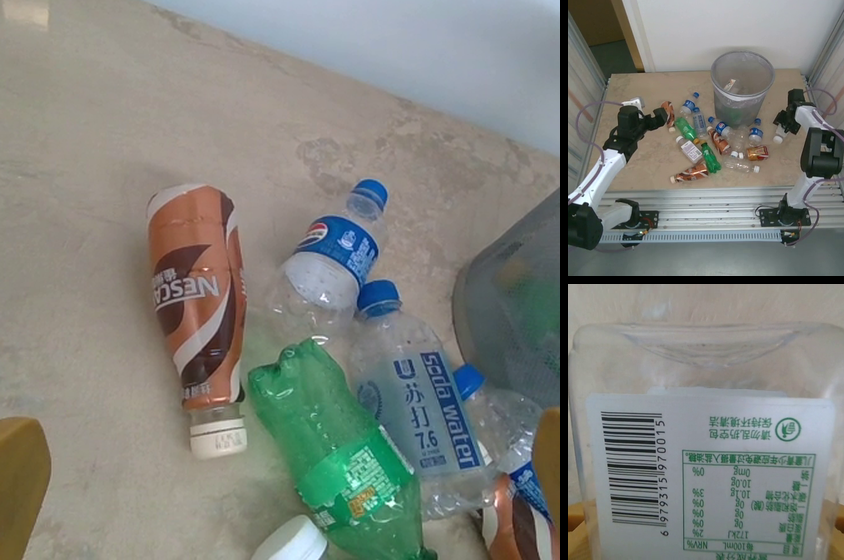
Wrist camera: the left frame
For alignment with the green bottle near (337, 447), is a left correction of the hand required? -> no
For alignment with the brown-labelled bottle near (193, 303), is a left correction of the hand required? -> yes
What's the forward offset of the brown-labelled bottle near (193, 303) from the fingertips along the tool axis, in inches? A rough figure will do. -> 7 inches more.
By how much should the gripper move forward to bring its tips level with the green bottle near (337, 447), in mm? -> 125 millimetres in the pointing direction.
